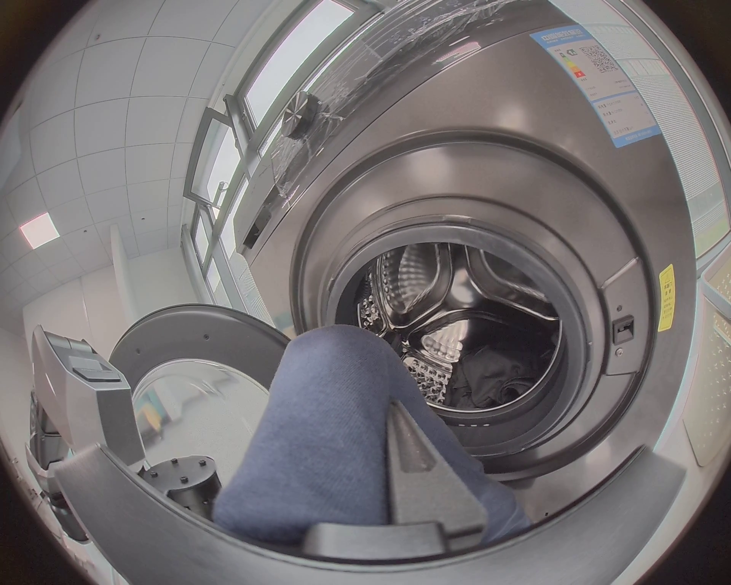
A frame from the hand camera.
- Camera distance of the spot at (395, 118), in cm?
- 13.6 centimeters
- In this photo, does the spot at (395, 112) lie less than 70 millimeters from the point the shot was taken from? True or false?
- False
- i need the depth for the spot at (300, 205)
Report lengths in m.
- 0.231 meters
